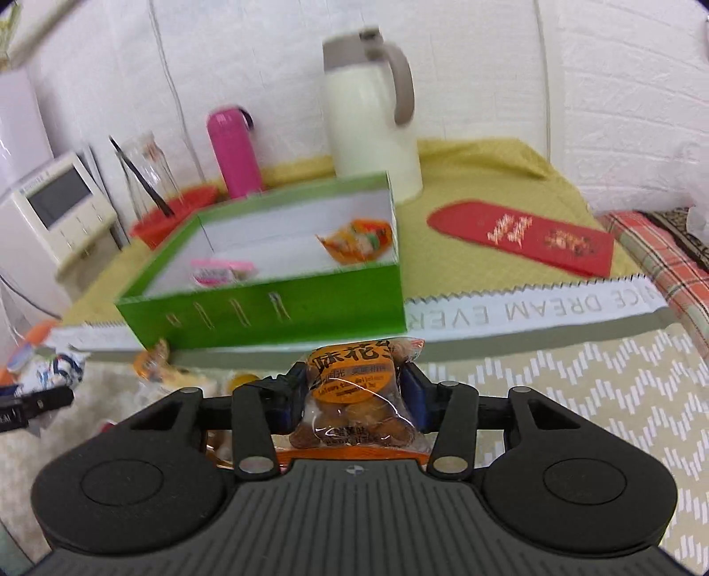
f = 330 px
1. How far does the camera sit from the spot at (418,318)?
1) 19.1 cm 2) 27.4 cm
2) 27.4 cm
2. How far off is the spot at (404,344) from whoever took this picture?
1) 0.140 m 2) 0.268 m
1) 0.140 m
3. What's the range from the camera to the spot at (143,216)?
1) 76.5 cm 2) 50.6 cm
2) 50.6 cm
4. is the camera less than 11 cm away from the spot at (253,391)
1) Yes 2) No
1) Yes
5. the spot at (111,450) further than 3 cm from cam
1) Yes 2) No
1) Yes
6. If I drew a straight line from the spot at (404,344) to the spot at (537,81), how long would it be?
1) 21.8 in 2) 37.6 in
1) 21.8 in
